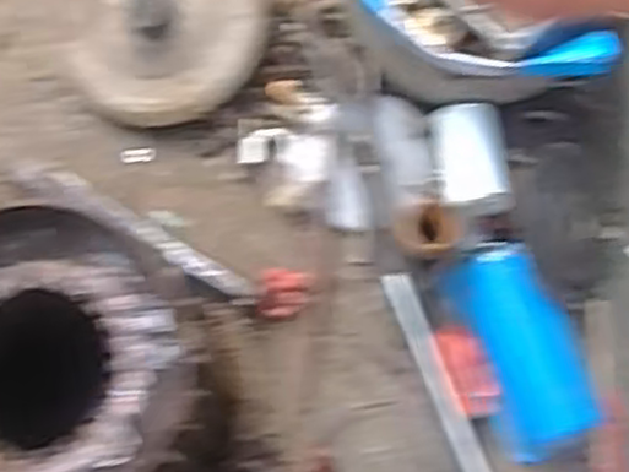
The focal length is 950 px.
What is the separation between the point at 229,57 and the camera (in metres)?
0.620

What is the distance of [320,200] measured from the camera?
2.049ft

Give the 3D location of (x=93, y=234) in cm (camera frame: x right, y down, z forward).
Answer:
(-11.1, -0.2, 48.4)

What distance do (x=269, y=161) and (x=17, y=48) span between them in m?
0.207

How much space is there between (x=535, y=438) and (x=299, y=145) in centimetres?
23.3

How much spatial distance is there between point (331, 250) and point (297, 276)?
0.102 ft

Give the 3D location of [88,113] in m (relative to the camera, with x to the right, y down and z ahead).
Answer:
(-0.157, -0.087, 0.657)

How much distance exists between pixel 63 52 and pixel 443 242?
29.9 centimetres

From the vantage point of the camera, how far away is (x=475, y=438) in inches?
23.21

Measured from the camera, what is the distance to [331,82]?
64.0cm

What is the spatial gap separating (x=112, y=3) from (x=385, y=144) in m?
0.212

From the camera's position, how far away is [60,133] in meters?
0.654

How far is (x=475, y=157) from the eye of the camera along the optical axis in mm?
626

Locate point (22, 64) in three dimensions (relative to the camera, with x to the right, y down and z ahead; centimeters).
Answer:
(-21.0, -12.5, 67.4)

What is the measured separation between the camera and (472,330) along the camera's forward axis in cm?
59.5

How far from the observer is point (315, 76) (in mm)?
642

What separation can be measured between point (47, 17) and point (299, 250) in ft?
0.821

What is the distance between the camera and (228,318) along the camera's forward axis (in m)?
0.610
